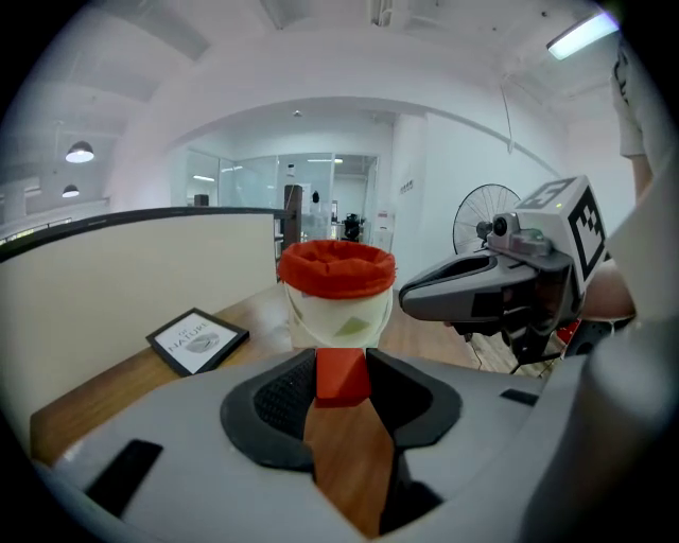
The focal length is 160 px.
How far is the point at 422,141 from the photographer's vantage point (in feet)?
4.01

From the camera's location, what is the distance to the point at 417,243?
56.16 inches

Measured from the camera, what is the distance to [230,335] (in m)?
0.29

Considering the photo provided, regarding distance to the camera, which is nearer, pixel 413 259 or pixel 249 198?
pixel 413 259

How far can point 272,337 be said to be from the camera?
31.5 centimetres

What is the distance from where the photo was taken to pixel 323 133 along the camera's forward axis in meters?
2.70

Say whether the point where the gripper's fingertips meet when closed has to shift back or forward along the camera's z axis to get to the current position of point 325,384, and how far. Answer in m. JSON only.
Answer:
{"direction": "back", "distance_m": 0.025}

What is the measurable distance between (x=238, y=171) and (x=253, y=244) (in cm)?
387.3

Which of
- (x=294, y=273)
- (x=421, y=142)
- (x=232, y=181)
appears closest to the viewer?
(x=294, y=273)

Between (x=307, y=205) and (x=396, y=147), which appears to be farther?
(x=307, y=205)

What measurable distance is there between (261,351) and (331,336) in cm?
16.7

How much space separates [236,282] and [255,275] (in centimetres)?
15.8

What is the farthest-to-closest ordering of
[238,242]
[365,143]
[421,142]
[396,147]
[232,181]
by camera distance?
[232,181] > [365,143] > [396,147] > [421,142] > [238,242]

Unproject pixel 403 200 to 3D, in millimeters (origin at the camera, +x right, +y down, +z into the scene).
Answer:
(853, -937, 1947)

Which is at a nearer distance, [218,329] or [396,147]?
[218,329]

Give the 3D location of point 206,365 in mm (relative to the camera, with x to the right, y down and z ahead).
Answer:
(-229, 162, 206)

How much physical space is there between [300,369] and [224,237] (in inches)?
27.99

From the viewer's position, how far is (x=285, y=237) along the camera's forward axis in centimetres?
141.2

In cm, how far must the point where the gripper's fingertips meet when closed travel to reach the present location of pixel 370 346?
15.5

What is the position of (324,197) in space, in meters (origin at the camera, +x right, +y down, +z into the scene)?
(-0.328, -1.586, 3.260)

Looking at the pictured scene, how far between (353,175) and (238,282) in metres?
3.80

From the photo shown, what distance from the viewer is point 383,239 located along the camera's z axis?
2.53m

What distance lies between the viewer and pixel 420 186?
136.5 cm

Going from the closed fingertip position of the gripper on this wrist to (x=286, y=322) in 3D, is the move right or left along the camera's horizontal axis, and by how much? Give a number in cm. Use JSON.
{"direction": "left", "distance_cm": 13.5}

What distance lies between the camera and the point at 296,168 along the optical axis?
3.10m

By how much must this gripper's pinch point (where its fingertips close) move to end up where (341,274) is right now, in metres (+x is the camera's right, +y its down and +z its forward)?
(-0.006, -0.050, 0.069)

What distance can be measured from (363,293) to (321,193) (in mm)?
3514
